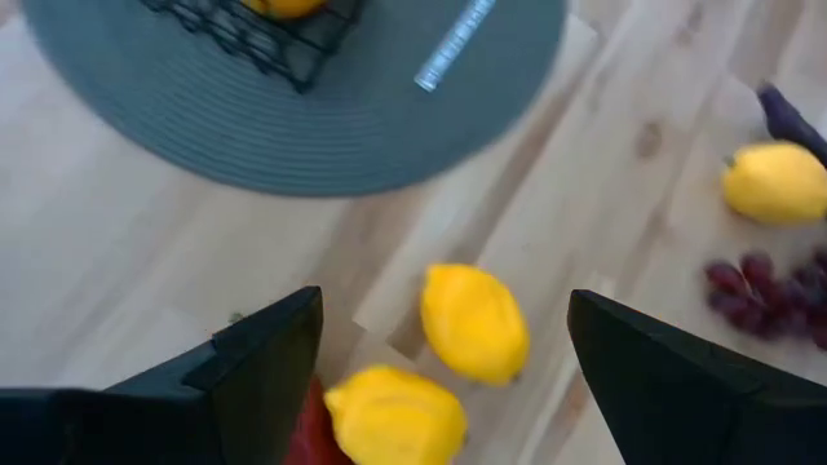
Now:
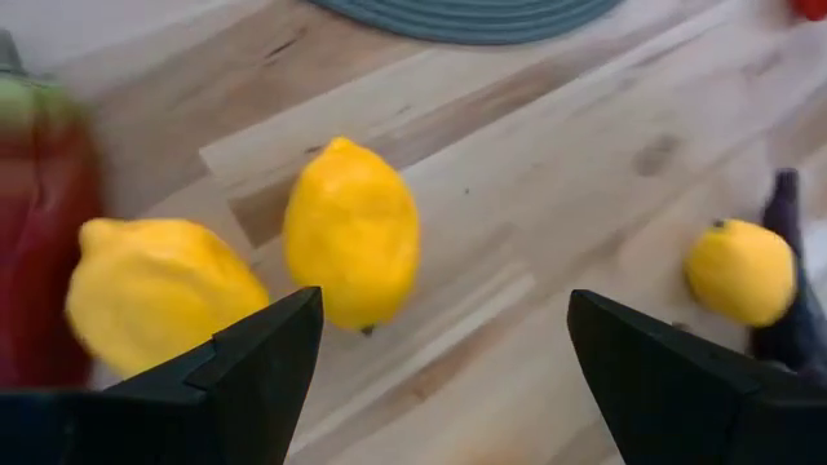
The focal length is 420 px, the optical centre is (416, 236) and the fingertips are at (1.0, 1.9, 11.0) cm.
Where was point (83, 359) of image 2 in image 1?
out of view
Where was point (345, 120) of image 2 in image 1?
[424, 250]
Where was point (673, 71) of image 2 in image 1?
[623, 75]
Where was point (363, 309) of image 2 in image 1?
[507, 364]
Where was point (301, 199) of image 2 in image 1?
[432, 318]
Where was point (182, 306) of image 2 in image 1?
[405, 416]
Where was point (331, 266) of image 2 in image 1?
[473, 348]
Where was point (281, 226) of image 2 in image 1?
[424, 339]
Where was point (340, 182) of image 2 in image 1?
[450, 295]
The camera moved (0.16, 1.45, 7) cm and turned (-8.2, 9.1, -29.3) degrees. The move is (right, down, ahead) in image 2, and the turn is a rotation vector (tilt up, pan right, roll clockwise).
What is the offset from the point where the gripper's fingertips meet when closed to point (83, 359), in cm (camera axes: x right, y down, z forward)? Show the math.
In image 1: out of view, so can't triangulate
Estimated depth ≈ 14.3 cm
Right of the camera ≈ -11.5 cm
Down from the camera ≈ 4.3 cm
From the fingertips = (right, down, depth) − fingertips = (-11.5, 4.3, 14.3) − (1.0, 1.9, 11.0) = (-12.5, 2.4, 3.3) cm
Between the fingers? no
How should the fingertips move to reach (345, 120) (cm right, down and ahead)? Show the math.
In image 1: (424, 250)
Lens distortion: small
Corrected for the turn = (424, 250) rotated by (8.2, -9.1, 29.3) degrees = (367, 177)
Disparity in y = 177 − 120 = 57 px
Pixels from centre = 177 − 236 = -59 px
Depth = (focal length × move down − pixels from centre × move ahead) / disparity = (420 × 1.45 − (-59) × 7) / 57 = (609 − (-413)) / 57 = 1022 / 57 = 17.9 cm
Right of the camera = (x − centre x) × depth / focal length = (345 − 416) × 17.9 / 420 = -3.0 cm
Down from the camera = (y − centre y) × depth / focal length = (120 − 236) × 17.9 / 420 = -4.9 cm
From the fingertips = (right, down, depth) − fingertips = (-3.0, -4.9, 17.9) − (1.0, 1.9, 11.0) = (-4.0, -6.8, 6.9) cm
Between the fingers? no
